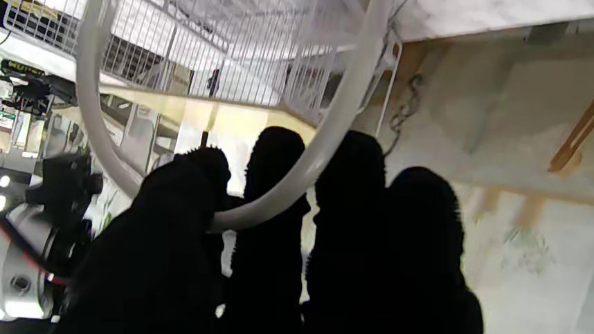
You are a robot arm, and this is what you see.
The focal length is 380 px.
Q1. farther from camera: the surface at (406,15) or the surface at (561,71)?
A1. surface at (561,71)

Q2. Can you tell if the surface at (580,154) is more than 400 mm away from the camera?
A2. Yep.

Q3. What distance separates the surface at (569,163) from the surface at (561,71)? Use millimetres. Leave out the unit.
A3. 174

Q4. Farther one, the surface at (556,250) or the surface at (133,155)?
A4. surface at (133,155)

